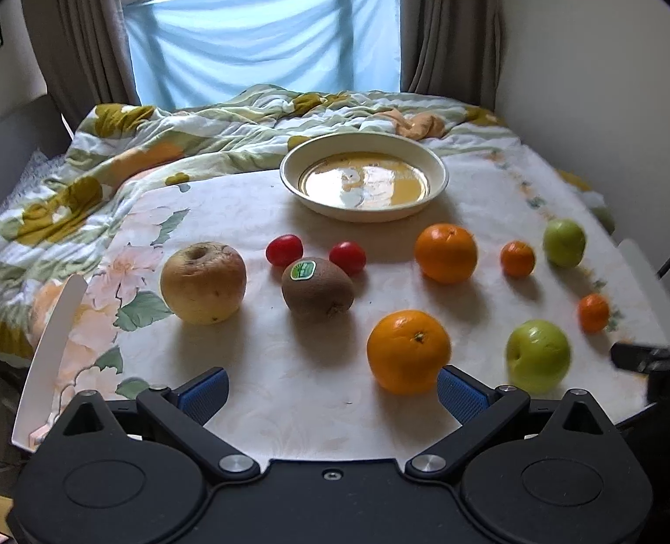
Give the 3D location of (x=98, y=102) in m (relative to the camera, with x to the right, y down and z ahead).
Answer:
(-1.082, -0.813, 1.055)

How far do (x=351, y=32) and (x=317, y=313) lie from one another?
1524mm

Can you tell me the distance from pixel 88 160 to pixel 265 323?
1.055m

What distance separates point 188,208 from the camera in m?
0.382

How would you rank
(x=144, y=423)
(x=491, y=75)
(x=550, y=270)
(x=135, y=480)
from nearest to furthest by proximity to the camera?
(x=135, y=480) → (x=144, y=423) → (x=550, y=270) → (x=491, y=75)

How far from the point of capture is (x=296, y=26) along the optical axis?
46.45 inches

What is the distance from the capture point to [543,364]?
0.587 feet

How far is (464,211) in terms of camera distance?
1.170 feet

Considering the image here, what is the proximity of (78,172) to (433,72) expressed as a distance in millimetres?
1473

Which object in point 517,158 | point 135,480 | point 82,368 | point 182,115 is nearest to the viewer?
point 135,480

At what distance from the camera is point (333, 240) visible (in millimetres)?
325

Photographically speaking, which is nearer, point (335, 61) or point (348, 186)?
point (348, 186)

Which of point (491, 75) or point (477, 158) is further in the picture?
point (491, 75)

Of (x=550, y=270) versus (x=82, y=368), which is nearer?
(x=82, y=368)

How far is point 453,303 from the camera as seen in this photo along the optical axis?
10.56 inches

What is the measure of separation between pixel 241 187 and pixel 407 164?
0.726 ft

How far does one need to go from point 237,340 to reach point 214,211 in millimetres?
190

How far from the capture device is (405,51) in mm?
1206

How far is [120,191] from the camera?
75.0cm

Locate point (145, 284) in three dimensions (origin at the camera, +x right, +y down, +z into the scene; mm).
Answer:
(-194, 10, 295)

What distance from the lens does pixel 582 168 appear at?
782mm

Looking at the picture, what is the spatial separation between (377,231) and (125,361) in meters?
0.274

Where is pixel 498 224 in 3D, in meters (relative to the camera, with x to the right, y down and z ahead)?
(0.187, -0.057, 0.340)
